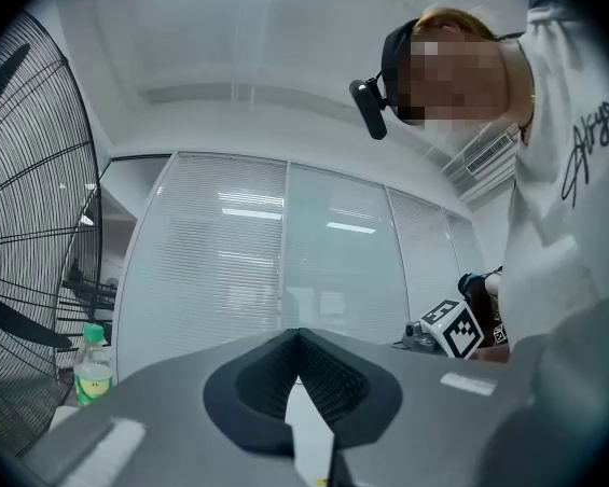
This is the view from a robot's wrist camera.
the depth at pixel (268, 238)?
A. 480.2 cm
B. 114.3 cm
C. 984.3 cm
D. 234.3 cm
B.

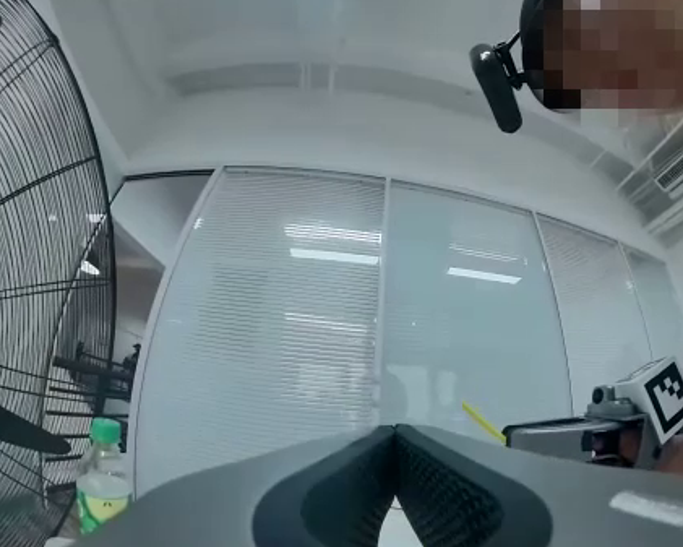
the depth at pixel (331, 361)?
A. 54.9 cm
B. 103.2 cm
B.

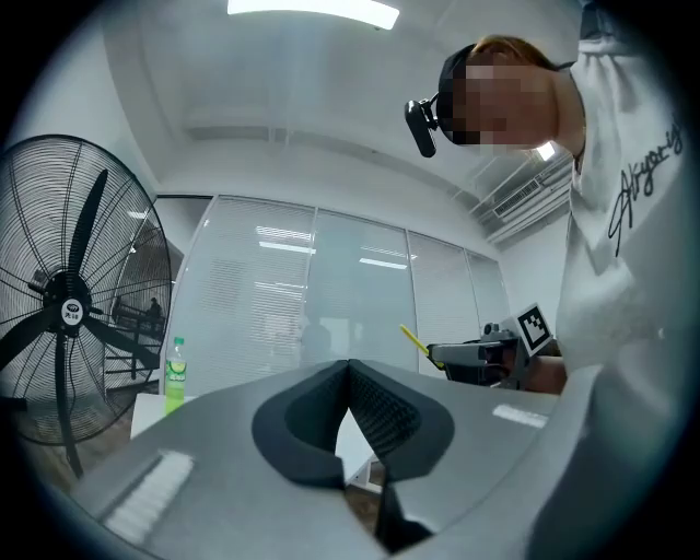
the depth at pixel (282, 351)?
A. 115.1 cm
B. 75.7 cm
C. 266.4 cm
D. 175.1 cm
A.

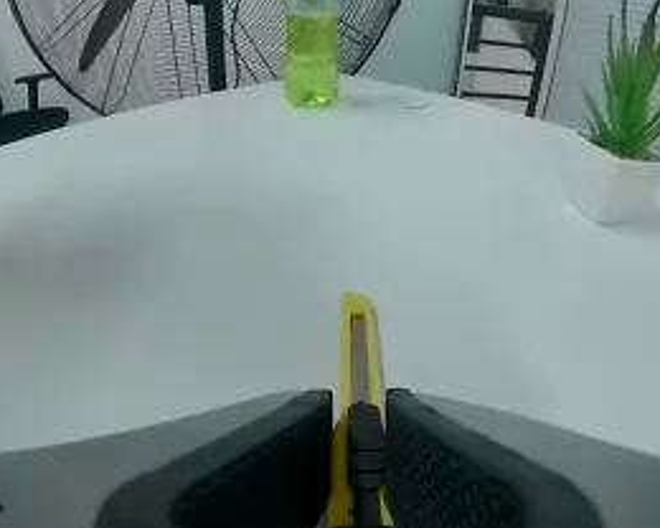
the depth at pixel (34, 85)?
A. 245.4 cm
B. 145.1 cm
B.

